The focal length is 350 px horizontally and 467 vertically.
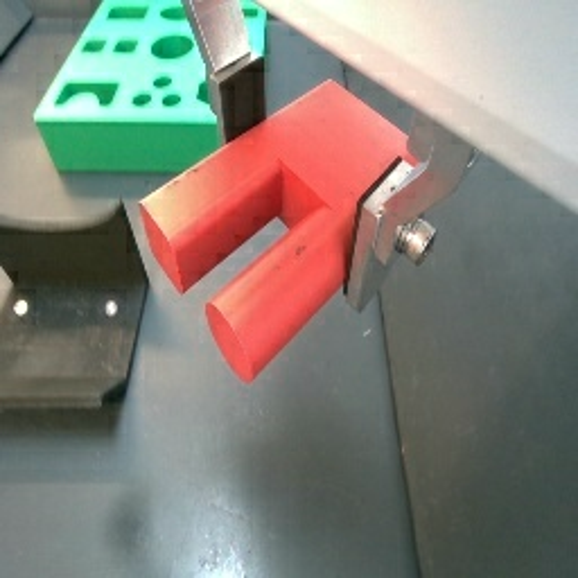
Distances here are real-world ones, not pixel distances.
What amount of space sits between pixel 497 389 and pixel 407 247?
5.44 inches

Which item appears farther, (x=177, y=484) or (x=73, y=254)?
(x=73, y=254)

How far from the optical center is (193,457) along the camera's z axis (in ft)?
0.816

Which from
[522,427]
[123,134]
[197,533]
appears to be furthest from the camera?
[123,134]

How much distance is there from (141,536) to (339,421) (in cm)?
14.6

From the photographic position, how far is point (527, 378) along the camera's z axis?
198 mm

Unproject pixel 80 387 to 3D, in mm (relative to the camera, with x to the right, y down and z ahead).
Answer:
(-142, 52, 245)

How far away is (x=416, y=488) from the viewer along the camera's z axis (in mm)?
227

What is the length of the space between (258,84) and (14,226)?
0.229 meters

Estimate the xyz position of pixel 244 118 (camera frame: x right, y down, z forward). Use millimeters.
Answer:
(-17, -58, 161)

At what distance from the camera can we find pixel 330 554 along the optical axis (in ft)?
0.725

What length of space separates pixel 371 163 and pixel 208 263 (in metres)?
0.077

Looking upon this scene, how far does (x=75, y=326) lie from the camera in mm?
290

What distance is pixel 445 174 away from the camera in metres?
0.100

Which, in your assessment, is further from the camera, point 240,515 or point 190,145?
point 190,145

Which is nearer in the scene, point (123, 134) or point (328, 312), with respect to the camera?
point (328, 312)

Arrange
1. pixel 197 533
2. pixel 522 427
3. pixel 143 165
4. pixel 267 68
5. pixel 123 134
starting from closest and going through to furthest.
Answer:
pixel 522 427
pixel 197 533
pixel 123 134
pixel 143 165
pixel 267 68

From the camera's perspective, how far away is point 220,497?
23.6 cm

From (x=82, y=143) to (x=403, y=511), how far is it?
39.7 cm

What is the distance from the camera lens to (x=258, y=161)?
15.1cm

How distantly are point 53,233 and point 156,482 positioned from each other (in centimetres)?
16.5

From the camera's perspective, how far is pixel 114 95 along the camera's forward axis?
39.9cm

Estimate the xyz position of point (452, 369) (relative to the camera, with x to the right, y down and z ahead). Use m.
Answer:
(0.114, 0.040, 0.234)
